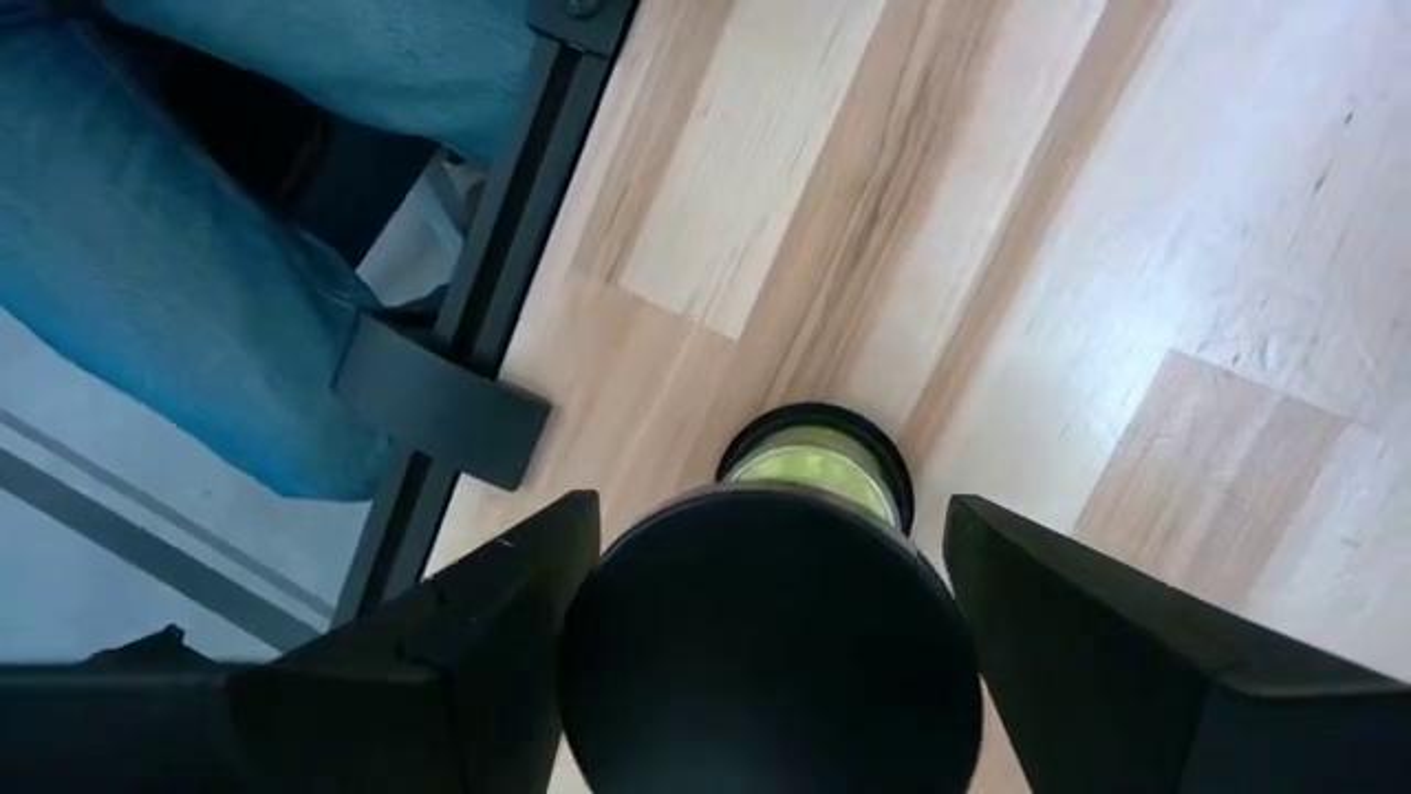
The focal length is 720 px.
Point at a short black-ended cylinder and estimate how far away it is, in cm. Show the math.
Location: (772, 649)
Edge pixels: (578, 597), (951, 597)
Span in the image = 951 − 578 = 373 px
True span ≈ 3.9 cm
Distance = focal length × true span ÷ span in the image = 720 × 3.9 ÷ 373 = 7.5 cm
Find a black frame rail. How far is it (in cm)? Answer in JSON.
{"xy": [475, 331], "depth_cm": 18.4}
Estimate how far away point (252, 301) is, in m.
0.45
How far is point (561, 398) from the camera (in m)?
0.18
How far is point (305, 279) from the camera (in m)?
0.47
